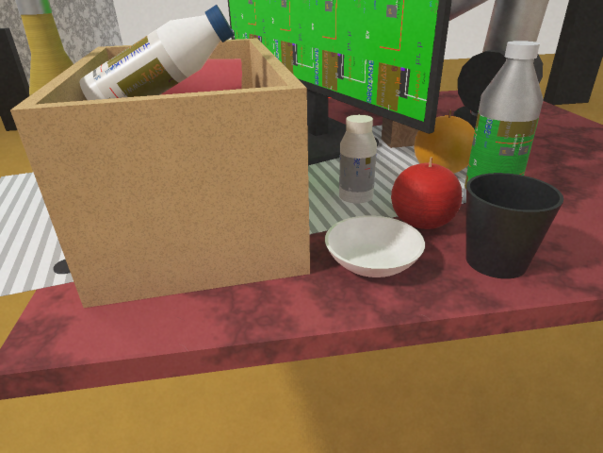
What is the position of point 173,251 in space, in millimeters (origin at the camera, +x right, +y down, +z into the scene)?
(-107, 21, 359)

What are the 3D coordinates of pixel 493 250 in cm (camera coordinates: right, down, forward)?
(16.8, 2.1, 37.4)

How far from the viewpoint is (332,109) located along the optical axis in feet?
2.910

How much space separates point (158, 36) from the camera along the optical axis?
1.263 ft

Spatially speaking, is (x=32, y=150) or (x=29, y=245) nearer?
(x=32, y=150)

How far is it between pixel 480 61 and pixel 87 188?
0.583 m

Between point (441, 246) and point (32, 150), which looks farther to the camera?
point (441, 246)

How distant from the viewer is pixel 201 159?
32.6 cm

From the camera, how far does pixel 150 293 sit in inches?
14.76

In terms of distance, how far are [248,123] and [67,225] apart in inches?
6.28

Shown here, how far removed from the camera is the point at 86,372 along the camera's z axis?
32.1 cm

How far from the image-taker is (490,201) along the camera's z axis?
41.4 cm

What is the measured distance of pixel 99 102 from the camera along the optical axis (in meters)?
0.294

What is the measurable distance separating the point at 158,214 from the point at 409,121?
30.7cm

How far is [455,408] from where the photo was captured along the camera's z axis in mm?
1025

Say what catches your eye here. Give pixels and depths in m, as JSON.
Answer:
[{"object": "monitor", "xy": [353, 58], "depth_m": 0.552}, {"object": "cup", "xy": [506, 229], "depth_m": 0.356}, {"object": "bottle", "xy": [159, 58], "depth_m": 0.386}]

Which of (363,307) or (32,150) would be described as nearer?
(32,150)

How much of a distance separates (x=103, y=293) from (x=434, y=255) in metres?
0.308
